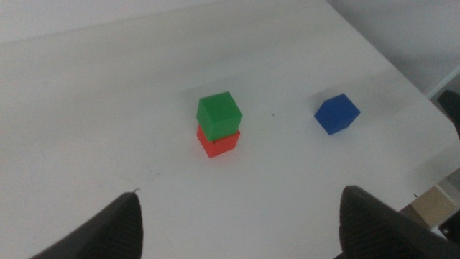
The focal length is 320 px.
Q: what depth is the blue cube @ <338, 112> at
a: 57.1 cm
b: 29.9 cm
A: a
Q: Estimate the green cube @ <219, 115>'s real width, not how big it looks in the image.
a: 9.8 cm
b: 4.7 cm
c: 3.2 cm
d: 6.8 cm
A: d
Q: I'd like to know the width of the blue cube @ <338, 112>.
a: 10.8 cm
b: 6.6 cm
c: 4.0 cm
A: b
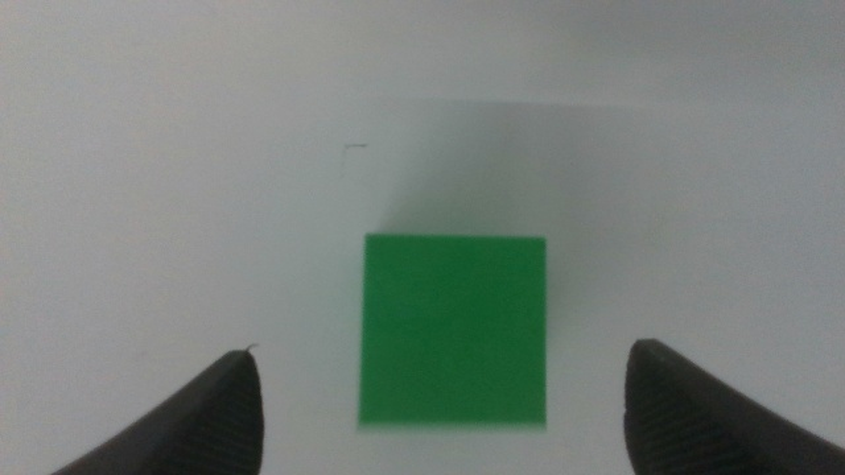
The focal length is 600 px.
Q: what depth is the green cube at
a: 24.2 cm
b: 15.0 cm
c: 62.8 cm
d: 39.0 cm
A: b
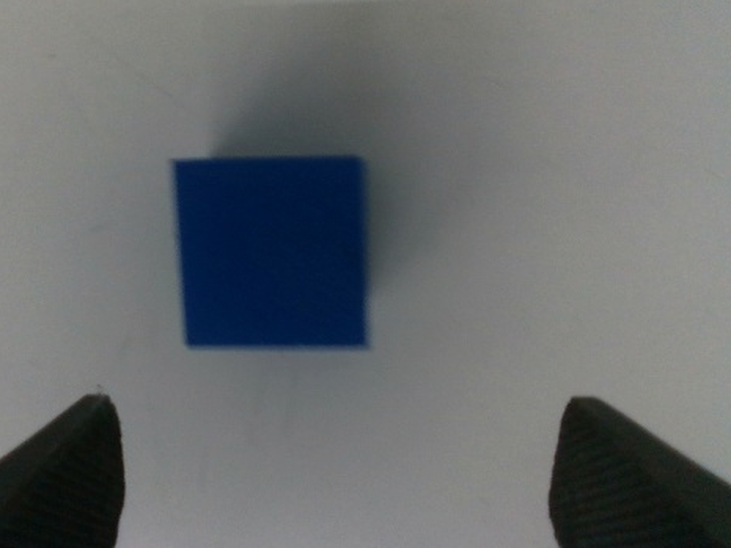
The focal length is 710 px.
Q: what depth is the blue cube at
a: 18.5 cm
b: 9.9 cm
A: a
